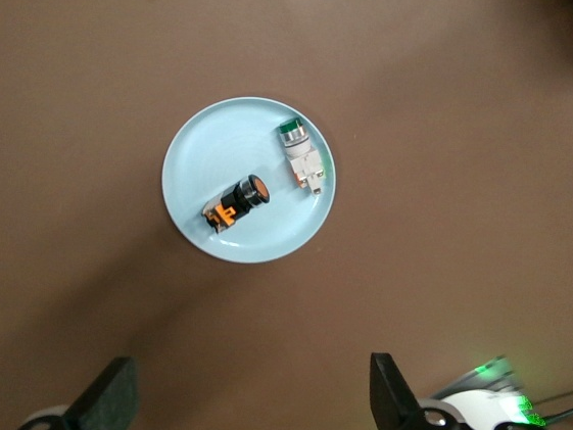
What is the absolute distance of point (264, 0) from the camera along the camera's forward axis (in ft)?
1.231

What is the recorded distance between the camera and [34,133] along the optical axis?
0.393 meters

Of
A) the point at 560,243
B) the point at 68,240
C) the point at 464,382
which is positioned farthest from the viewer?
the point at 464,382

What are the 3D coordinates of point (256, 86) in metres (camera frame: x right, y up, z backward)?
(-0.030, 0.131, -0.403)

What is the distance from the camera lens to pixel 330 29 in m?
0.391

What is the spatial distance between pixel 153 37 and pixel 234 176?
15.7cm

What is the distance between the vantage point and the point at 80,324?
47.8 centimetres

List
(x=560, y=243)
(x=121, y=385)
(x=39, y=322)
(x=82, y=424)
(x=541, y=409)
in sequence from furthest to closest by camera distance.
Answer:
(x=541, y=409) → (x=560, y=243) → (x=39, y=322) → (x=121, y=385) → (x=82, y=424)

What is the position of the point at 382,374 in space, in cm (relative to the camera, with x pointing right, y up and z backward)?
(3.2, -5.3, -13.2)

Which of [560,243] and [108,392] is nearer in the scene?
[108,392]

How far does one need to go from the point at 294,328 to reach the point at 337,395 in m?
0.138

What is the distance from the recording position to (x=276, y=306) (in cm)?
50.1

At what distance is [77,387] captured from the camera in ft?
1.677

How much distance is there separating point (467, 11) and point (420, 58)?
0.206 feet

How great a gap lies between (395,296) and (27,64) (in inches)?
19.10

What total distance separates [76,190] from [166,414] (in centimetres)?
33.3

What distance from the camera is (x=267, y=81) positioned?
40.2cm

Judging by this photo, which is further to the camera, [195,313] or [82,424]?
[195,313]

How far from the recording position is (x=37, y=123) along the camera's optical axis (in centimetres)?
39.0

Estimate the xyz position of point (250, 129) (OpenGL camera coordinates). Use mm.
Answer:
(-38, 90, -415)

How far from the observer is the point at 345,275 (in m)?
0.496

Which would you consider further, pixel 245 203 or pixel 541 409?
pixel 541 409

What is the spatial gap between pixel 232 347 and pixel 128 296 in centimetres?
14.8
